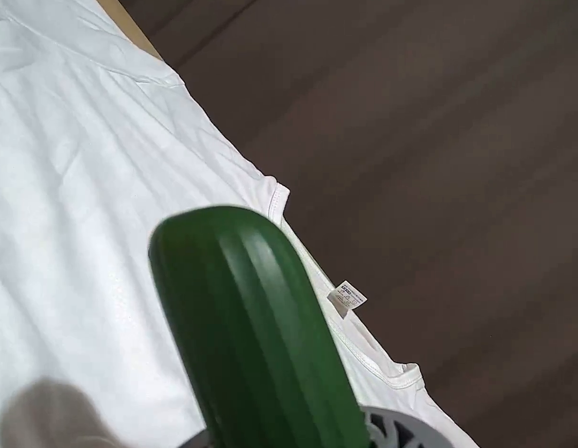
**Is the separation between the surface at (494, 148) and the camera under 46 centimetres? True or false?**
false

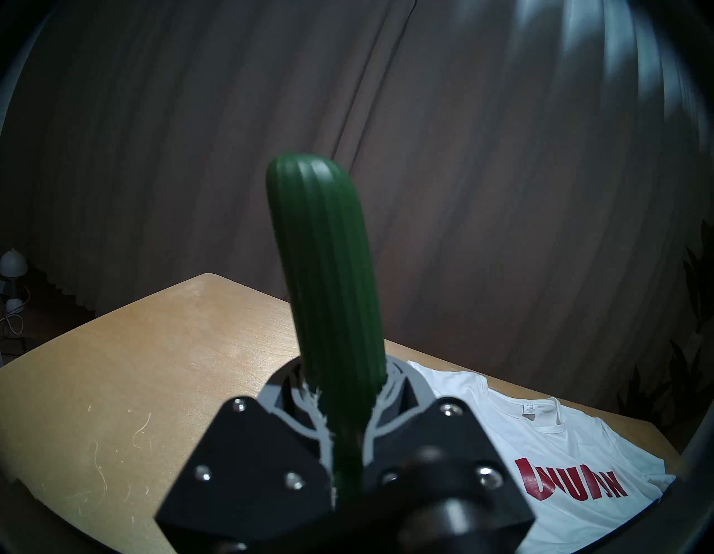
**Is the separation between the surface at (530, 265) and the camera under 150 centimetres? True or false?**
true

